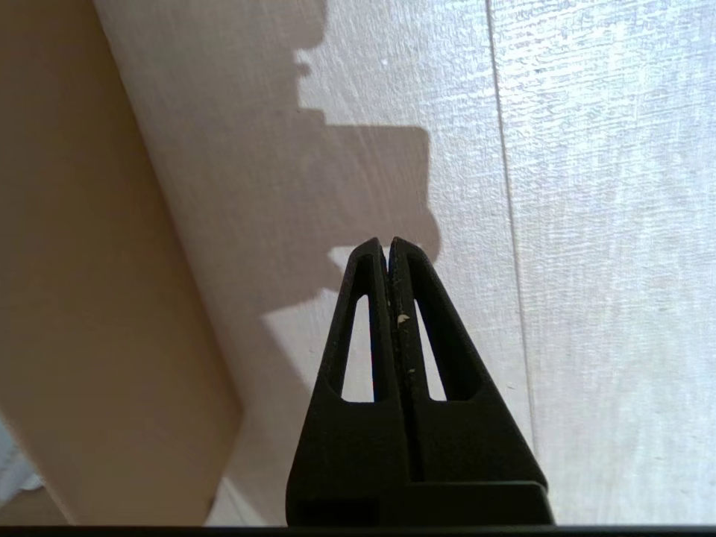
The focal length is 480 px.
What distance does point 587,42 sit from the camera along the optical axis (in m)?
0.180

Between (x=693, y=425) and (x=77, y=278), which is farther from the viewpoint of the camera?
(x=693, y=425)

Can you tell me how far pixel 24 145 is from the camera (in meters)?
0.152

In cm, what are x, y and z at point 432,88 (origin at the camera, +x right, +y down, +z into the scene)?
(3.0, -7.3, 19.4)

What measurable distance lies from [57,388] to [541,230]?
0.657ft

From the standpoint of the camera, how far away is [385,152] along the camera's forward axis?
211 millimetres

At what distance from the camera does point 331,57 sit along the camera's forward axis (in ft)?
0.638

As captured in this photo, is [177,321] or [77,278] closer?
[77,278]

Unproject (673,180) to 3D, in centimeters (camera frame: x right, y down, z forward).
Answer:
(13.2, -3.7, 20.2)

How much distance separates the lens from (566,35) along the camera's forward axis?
0.180 metres

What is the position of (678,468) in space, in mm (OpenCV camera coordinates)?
(188, 117, 282)

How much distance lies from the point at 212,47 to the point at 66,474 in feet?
0.557

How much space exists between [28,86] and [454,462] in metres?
0.175

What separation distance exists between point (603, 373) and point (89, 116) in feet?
0.880

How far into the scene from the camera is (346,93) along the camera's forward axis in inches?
7.90

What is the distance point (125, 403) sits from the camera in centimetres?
18.6

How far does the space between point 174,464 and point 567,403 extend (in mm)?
205

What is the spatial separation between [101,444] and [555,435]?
23.4 centimetres

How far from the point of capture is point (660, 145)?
0.641ft

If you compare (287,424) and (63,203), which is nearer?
(63,203)

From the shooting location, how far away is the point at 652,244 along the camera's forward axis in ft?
0.707
